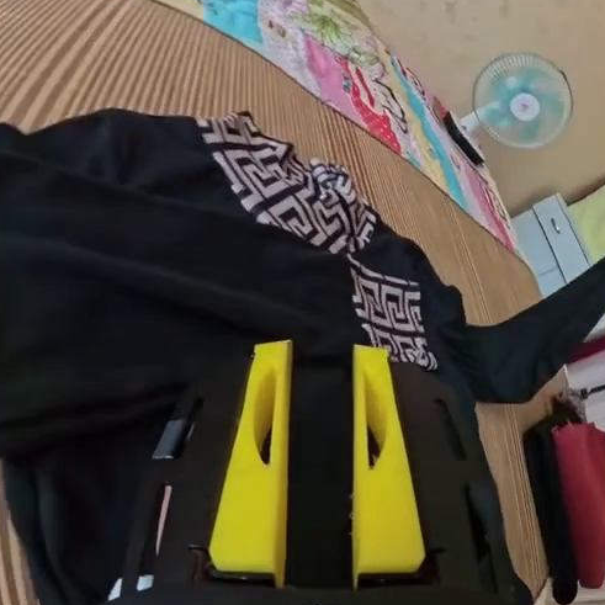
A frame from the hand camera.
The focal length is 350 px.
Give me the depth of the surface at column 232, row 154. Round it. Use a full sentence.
The camera is separated from the surface at column 232, row 154 by 31 cm.
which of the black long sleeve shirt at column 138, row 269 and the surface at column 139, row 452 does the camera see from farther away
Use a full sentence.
Between the black long sleeve shirt at column 138, row 269 and the surface at column 139, row 452, the one lying at greater depth is the black long sleeve shirt at column 138, row 269.
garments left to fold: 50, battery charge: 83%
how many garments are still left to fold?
50 garments
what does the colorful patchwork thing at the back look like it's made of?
fabric
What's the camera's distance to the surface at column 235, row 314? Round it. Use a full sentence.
The range from the camera to the surface at column 235, row 314 is 23 cm.
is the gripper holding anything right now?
no, its jaws are open and there's nothing gripped between them.
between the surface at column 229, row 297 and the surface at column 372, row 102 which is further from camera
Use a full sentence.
Of the surface at column 229, row 297 and the surface at column 372, row 102, the more distant from the viewpoint is the surface at column 372, row 102.
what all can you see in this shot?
i can see a black long-sleeved top with a patterned neckline, a brown striped surface, a colorful patchwork cloth, a fan, some drawers, something dark red at the side and the yellow gripper jaws.
